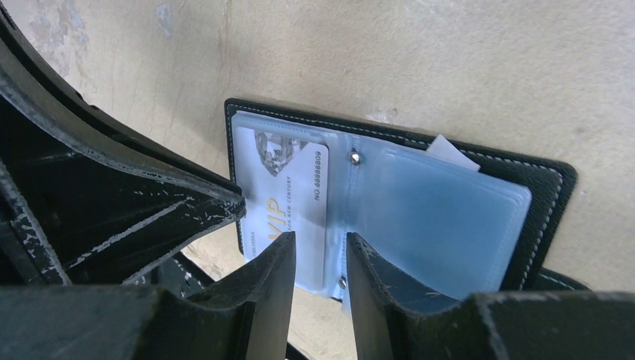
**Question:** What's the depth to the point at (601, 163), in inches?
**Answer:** 4.0 inches

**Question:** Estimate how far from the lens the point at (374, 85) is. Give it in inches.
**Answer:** 5.2 inches

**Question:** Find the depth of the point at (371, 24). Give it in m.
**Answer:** 0.124 meters

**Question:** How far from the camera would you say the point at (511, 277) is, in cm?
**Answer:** 12.3 centimeters

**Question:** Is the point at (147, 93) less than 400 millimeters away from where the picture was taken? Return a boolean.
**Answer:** true

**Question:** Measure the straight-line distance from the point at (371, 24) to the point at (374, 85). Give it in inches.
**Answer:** 0.9 inches

